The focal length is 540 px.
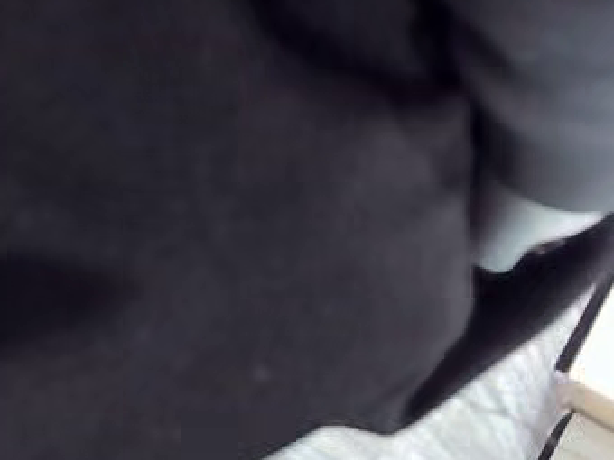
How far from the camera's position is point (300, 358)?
7.0 centimetres

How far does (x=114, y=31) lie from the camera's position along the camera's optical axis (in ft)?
0.193

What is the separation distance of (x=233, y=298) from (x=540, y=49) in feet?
0.143

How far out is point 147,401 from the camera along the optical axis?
0.066 m

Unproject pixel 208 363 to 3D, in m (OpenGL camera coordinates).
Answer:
(-0.011, -0.015, -0.067)

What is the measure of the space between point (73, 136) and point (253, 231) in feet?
0.071

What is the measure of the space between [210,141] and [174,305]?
1.9 cm

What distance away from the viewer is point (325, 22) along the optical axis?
0.061 meters

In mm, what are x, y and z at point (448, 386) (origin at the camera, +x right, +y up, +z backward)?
(23, -25, -89)

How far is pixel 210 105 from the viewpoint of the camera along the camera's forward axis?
0.201 feet

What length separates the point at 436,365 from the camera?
0.079 m

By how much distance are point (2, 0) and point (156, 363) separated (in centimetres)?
4.2

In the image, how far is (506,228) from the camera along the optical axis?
7.3 cm

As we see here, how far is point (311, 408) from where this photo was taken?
7.2 centimetres

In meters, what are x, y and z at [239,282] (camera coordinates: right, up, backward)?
(-0.008, -0.006, -0.065)

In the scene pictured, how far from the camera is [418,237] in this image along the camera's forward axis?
0.220 ft

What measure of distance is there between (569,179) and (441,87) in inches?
0.76

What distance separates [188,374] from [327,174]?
0.028 m
